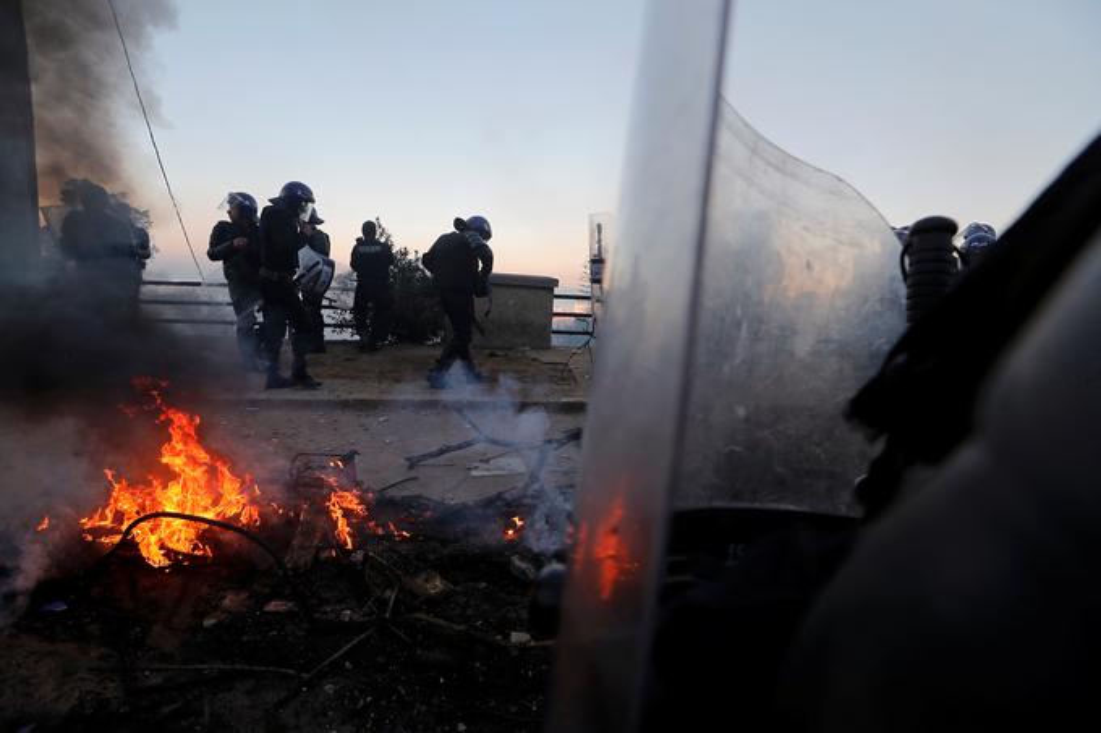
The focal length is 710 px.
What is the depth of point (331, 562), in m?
3.00
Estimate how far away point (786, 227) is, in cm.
170.0
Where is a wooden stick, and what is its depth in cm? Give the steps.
Location: (208, 669)
Edges: (96, 667), (301, 673)
Size in the image = sqrt((301 - 96)**2 + (673 - 667)**2) = 205 px
Real size ~ 71.3 cm
Depth = focal length * real size / size in the image = 710 * 71.3 / 205 = 246.9 cm
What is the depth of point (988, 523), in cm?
109.2
